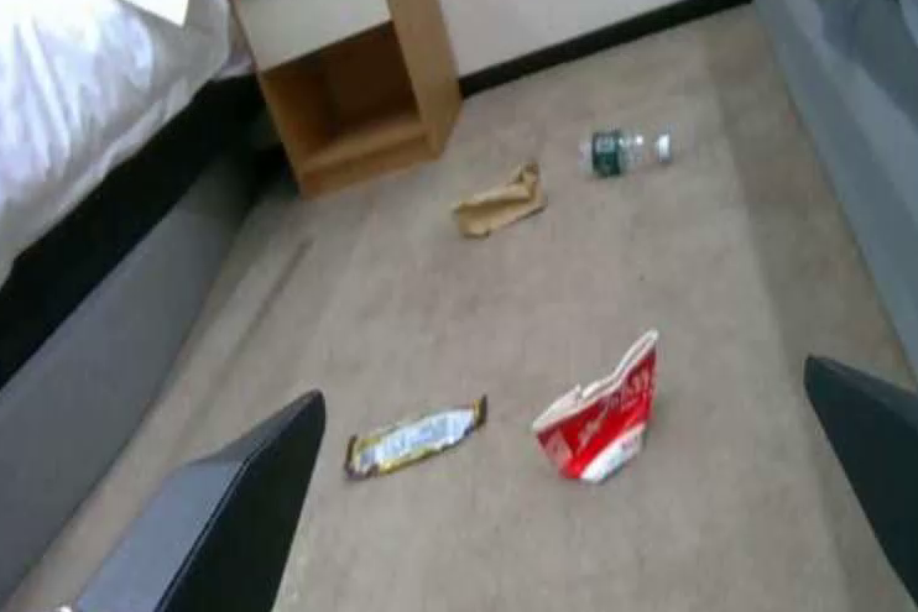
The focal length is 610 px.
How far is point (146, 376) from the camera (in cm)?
115.7
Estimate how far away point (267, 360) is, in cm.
112.4
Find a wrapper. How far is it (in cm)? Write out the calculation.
Position in the image: (412, 438)
Endpoints: (344, 463), (484, 419)
Size in pixels = √((484 - 344)² + (463 - 419)²) = 147 px
Physical size ≈ 20.5 cm
Depth = focal length · physical size / size in pixels = 610 · 20.5 / 147 = 85.1 cm
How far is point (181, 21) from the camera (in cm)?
116.9
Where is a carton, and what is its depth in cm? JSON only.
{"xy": [603, 420], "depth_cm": 69.9}
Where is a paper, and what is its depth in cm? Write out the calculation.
Position in the image: (500, 203)
Endpoints: (457, 225), (540, 183)
Size in pixels = √((540 - 457)² + (225 - 183)²) = 93 px
Physical size ≈ 17.1 cm
Depth = focal length · physical size / size in pixels = 610 · 17.1 / 93 = 112.2 cm
